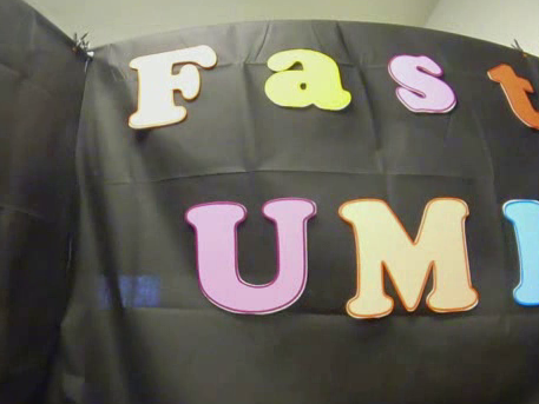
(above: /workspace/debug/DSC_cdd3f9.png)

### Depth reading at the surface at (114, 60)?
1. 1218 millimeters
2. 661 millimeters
1. 1218 millimeters

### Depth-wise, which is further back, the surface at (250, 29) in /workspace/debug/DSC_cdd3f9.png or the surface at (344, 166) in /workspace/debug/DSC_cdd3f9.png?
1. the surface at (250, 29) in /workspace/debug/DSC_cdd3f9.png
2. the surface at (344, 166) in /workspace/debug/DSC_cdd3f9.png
1. the surface at (250, 29) in /workspace/debug/DSC_cdd3f9.png

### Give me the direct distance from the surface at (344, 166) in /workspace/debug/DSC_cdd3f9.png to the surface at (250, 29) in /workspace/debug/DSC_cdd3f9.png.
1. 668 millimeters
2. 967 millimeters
1. 668 millimeters

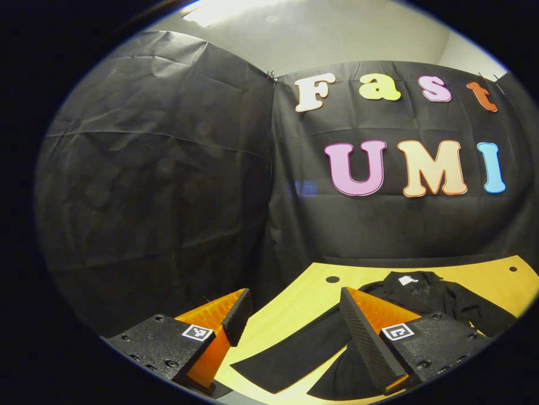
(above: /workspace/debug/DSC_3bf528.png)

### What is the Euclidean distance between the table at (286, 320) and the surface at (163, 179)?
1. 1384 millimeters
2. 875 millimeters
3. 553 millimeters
3. 553 millimeters

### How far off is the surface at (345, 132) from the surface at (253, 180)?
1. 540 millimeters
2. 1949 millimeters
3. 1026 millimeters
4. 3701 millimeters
1. 540 millimeters

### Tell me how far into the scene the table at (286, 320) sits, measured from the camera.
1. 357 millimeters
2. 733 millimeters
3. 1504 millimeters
1. 357 millimeters

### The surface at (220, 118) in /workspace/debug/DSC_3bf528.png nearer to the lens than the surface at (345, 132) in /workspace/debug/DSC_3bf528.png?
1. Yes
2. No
1. Yes

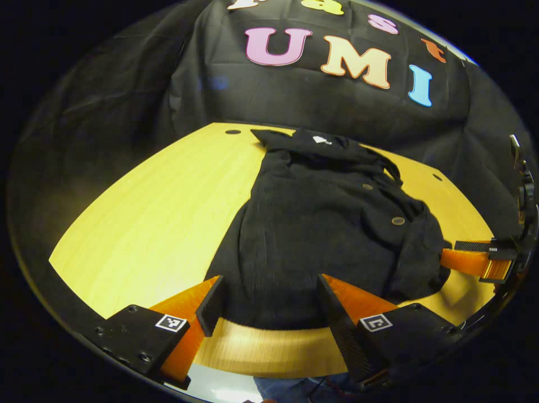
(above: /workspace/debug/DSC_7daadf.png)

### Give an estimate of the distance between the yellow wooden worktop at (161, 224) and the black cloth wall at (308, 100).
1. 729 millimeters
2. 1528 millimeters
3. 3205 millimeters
1. 729 millimeters

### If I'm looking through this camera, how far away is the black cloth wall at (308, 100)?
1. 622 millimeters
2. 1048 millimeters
1. 622 millimeters

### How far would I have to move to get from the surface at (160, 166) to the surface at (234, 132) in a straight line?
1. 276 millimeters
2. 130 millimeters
1. 276 millimeters

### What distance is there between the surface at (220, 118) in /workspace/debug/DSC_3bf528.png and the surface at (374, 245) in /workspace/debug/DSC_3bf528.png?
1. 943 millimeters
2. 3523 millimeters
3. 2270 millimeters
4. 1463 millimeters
1. 943 millimeters

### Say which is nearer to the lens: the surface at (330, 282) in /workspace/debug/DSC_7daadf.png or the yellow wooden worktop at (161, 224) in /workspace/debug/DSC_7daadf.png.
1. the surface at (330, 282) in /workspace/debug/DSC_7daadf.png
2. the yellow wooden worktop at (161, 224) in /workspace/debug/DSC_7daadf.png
1. the surface at (330, 282) in /workspace/debug/DSC_7daadf.png

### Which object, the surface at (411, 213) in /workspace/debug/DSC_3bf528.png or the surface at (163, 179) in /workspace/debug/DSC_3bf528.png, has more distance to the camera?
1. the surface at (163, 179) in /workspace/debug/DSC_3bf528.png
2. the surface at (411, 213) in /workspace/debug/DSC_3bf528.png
2. the surface at (411, 213) in /workspace/debug/DSC_3bf528.png

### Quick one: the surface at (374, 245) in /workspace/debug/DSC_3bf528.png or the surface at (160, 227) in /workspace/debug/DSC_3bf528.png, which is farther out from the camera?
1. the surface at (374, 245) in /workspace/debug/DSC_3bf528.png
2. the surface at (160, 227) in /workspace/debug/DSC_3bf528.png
1. the surface at (374, 245) in /workspace/debug/DSC_3bf528.png

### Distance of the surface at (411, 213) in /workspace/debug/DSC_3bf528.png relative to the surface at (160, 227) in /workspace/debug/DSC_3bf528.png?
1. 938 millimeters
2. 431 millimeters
1. 938 millimeters

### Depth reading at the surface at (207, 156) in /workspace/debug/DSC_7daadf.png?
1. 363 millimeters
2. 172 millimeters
1. 363 millimeters

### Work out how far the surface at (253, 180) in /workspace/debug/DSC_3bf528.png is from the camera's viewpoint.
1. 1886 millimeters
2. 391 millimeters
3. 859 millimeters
3. 859 millimeters

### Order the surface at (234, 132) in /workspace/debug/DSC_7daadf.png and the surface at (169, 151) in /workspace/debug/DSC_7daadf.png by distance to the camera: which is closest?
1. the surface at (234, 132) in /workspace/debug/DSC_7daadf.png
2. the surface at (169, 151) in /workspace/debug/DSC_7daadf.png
2. the surface at (169, 151) in /workspace/debug/DSC_7daadf.png

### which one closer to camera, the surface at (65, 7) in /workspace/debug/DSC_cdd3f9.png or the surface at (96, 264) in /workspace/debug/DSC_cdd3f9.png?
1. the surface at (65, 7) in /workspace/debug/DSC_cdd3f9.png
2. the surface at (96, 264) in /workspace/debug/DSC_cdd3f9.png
2. the surface at (96, 264) in /workspace/debug/DSC_cdd3f9.png

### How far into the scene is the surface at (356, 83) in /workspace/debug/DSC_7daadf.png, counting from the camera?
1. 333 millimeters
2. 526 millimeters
2. 526 millimeters

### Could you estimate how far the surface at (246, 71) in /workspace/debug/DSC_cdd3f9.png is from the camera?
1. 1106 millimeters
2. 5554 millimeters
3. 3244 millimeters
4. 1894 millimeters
1. 1106 millimeters

